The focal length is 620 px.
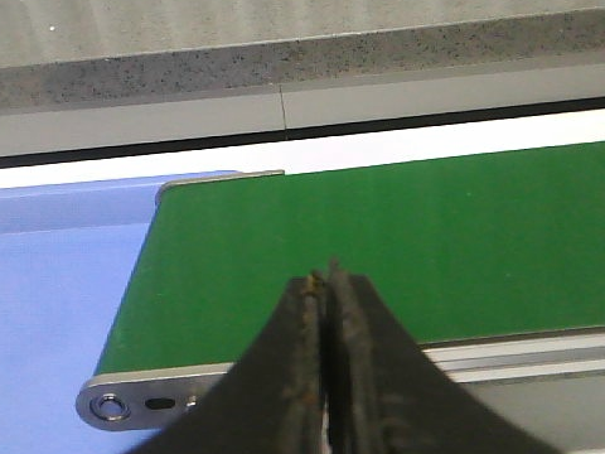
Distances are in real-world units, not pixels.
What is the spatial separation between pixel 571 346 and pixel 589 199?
0.102 metres

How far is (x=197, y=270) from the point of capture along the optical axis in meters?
0.309

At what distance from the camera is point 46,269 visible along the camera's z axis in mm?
436

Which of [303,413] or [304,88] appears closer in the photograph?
[303,413]

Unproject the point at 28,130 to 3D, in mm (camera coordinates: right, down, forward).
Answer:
(-250, -88, 571)

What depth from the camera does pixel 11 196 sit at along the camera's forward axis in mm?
470

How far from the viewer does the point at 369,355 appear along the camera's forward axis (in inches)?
3.42

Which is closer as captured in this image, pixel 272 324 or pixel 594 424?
pixel 272 324

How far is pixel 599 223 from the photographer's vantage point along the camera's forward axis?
29.9 centimetres

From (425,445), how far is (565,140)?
49.0 centimetres

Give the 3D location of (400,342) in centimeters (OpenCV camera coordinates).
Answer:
(1.4, 1.7, 9.1)

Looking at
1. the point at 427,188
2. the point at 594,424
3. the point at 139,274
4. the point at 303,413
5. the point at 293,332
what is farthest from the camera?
the point at 427,188

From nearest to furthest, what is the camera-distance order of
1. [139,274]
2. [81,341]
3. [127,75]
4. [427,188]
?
1. [139,274]
2. [427,188]
3. [81,341]
4. [127,75]

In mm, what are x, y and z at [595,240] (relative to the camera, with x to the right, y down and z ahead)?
(138, 6, 289)

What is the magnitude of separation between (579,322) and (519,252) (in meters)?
0.048

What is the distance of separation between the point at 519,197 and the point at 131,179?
0.286 metres

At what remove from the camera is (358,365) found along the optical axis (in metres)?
0.086

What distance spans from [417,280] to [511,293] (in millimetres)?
40

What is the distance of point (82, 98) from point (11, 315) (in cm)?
22.5

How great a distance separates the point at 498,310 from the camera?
26.0cm

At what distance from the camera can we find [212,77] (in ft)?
1.757

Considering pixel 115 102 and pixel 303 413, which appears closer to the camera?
pixel 303 413

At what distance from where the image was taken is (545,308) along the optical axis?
0.845ft
